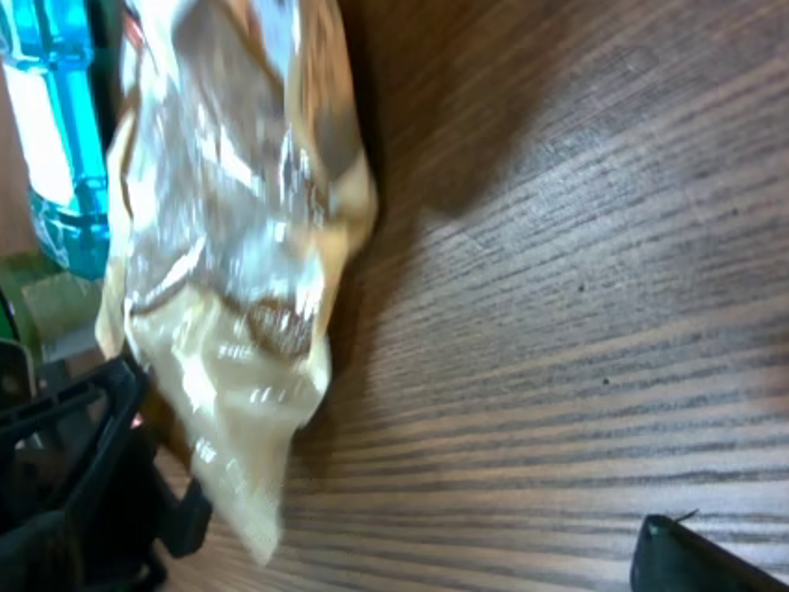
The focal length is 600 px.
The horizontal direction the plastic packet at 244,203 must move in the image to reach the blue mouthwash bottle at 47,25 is left.
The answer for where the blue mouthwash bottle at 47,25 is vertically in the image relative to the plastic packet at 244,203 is up.
